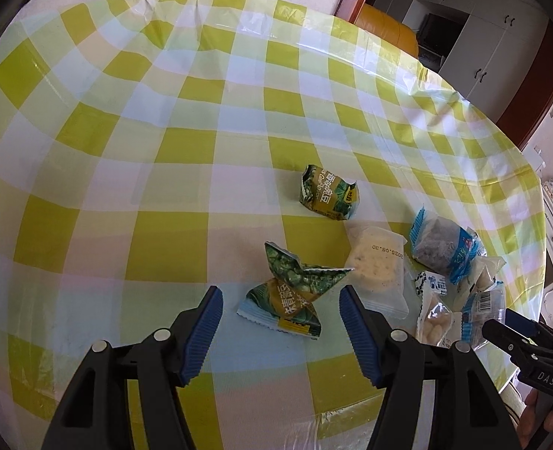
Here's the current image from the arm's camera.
Depth-wise, of the checked tablecloth located at x=132, y=152 and the spot at pixel x=201, y=252, the nearer is the spot at pixel x=201, y=252.
The spot at pixel x=453, y=146 lies at roughly 36.3 centimetres from the camera.
The z-distance from the camera to the spot at pixel x=289, y=420 is 9.8 centimetres.
By my estimate, the spot at pixel x=177, y=341 is 6.7 centimetres from the camera.
Seen from the camera, the spot at pixel x=234, y=116 lies at a depth of 24.8 centimetres.
Of the spot at pixel x=300, y=229 and the spot at pixel x=171, y=350, the camera is closer to the spot at pixel x=171, y=350.
